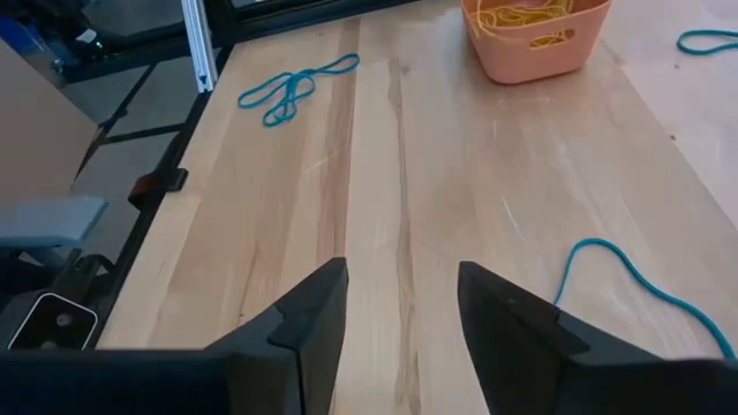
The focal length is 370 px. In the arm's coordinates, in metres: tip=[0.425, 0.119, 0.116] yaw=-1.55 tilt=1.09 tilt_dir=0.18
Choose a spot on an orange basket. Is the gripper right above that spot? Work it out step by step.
Orange basket: pixel (519, 62)
Spot straight below the gripper: (455, 387)
Offset right in the image ≈ 0.091 m
Offset up in the image ≈ 0.238 m
Image right, in the arm's axes = (cos(yaw), sin(yaw)) = (cos(-1.55), sin(-1.55)) = (0.021, -1.000)
Image up, in the arm's axes = (-sin(yaw), cos(yaw)) = (1.000, 0.021)
Move = offset right × image right + offset up × image up = 0.091 × (0.021, -1.000) + 0.238 × (1.000, 0.021) = (0.240, -0.086) m
New position = tip + move = (0.425, 0.119) + (0.240, -0.086) = (0.665, 0.033) m
Distance to move = √(0.240² + (-0.086)²) = 0.255 m
Lined up (within 0.02 m)? 0.255 ≥ 0.02, so no
